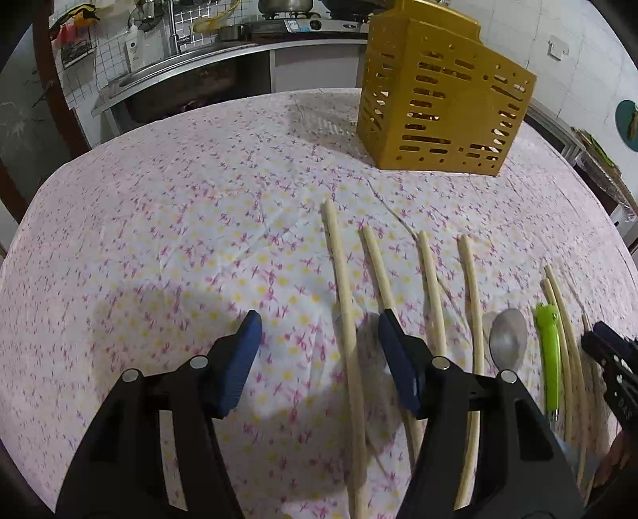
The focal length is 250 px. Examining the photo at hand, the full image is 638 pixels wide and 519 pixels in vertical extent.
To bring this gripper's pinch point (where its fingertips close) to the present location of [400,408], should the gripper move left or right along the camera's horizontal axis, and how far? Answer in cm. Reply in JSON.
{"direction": "right", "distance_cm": 4.0}

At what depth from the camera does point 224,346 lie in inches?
3.36

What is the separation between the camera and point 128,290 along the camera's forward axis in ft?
0.401

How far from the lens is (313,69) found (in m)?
0.843

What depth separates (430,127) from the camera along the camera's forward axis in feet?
0.542

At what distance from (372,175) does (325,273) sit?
0.319 feet

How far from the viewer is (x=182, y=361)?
105 millimetres

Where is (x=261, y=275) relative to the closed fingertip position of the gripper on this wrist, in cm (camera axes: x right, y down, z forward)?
(-3.2, -2.3, 0.5)

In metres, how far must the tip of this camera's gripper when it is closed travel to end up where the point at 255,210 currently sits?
0.083

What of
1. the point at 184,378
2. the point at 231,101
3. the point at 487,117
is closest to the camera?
the point at 184,378

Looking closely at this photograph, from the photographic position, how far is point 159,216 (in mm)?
156

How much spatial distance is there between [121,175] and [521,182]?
45.1 centimetres

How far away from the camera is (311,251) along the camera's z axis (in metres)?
0.145

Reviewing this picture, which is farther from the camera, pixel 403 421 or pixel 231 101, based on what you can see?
pixel 231 101

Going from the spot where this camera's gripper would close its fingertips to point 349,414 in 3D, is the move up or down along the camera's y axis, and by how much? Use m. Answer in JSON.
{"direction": "down", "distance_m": 0.039}

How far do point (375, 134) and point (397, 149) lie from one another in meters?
0.026

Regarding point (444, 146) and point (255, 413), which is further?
point (444, 146)

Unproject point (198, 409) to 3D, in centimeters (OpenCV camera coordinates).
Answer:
(-3.4, 4.4, 5.4)

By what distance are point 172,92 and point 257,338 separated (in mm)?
857

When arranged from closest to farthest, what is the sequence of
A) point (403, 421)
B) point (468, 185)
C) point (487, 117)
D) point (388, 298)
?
point (403, 421) → point (388, 298) → point (487, 117) → point (468, 185)

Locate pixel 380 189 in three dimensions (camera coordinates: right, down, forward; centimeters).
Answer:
(4.6, -4.9, 17.8)

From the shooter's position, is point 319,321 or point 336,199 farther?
point 336,199

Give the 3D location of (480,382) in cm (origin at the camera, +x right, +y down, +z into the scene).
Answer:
(5.8, 4.6, 6.5)

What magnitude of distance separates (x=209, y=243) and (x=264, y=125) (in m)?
0.154

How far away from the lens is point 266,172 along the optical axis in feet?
0.605

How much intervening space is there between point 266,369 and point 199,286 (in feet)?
0.199

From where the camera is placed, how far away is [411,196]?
0.177 metres
